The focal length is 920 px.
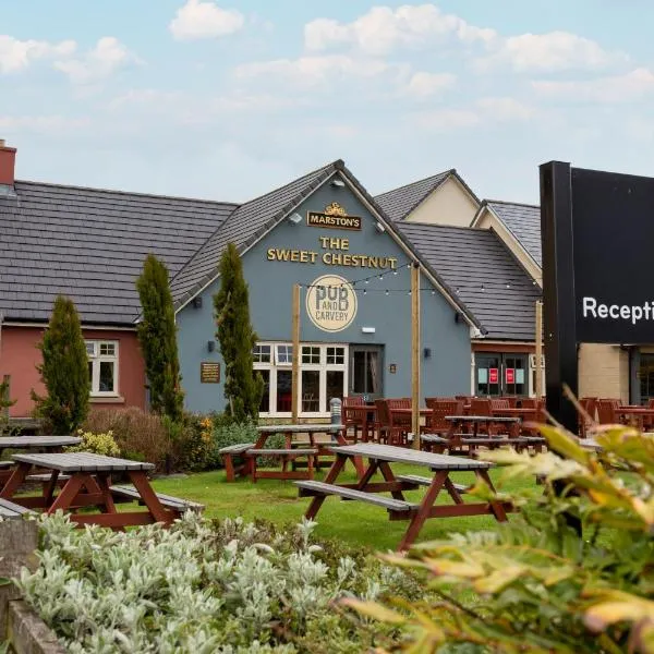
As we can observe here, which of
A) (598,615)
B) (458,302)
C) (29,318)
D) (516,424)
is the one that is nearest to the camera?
(598,615)

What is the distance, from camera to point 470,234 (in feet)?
96.6

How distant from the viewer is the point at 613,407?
1684 centimetres

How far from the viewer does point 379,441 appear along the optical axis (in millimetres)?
17625

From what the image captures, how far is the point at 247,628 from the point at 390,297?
65.3 feet

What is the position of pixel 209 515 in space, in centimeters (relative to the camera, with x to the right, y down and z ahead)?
(-126, 202, 991)

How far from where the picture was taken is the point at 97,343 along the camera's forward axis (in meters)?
21.1

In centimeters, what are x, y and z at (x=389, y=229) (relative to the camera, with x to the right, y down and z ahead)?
(160, -250, 2358)

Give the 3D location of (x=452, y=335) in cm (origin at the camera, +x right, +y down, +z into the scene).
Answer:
(332, 22, 2430)

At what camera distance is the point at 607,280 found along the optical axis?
4.08 metres

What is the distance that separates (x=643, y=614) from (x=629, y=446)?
520mm

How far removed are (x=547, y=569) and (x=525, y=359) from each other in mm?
24793

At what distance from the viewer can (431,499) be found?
24.8 ft

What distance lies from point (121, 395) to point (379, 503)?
47.4 ft

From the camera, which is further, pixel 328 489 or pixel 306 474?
pixel 306 474

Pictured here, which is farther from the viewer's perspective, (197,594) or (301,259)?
(301,259)

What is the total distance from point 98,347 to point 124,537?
16.4 m

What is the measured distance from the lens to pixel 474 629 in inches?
75.7

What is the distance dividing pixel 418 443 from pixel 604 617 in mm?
14274

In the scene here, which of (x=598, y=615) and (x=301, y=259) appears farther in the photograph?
(x=301, y=259)

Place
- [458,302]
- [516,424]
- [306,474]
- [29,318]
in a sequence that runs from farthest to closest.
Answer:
[458,302] → [29,318] → [516,424] → [306,474]

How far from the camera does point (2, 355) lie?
792 inches

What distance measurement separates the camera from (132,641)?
3.63 metres
